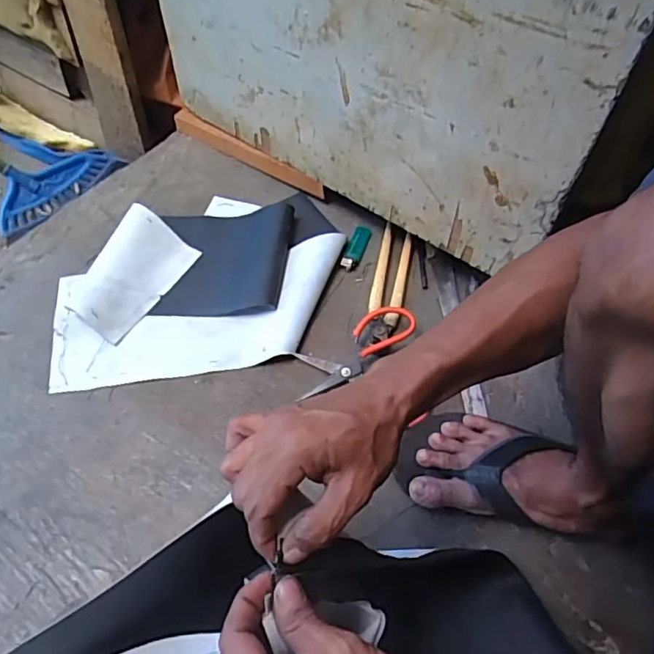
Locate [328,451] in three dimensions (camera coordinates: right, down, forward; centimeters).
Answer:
(0.1, 7.6, 35.0)

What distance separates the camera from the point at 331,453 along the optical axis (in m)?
0.35

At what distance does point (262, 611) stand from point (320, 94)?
580 mm

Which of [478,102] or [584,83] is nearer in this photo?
[584,83]

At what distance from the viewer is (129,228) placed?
757 millimetres

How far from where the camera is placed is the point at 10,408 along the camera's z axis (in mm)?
647

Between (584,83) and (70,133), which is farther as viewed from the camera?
(70,133)

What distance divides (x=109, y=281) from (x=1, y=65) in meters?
0.65

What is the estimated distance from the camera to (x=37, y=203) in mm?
911

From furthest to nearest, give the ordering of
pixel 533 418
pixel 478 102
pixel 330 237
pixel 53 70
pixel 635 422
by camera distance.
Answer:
pixel 53 70 > pixel 330 237 > pixel 533 418 > pixel 478 102 > pixel 635 422

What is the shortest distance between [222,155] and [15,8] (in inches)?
15.46

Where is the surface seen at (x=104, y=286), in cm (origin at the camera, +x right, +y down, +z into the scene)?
(-27.9, -5.2, 70.7)

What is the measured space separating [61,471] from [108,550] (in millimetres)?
103

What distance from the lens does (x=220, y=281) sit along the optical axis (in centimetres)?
75.0

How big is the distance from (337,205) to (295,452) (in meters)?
0.56

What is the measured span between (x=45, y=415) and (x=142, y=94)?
55.4cm

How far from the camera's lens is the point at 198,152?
2.931 feet

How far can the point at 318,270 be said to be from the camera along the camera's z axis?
76.2 centimetres

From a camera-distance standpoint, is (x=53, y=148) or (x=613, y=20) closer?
(x=613, y=20)

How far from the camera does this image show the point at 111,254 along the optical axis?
2.405ft

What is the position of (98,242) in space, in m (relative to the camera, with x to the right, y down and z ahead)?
(-0.317, -0.118, 0.780)

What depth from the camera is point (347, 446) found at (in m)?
0.35

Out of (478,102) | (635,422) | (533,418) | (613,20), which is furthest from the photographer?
(533,418)
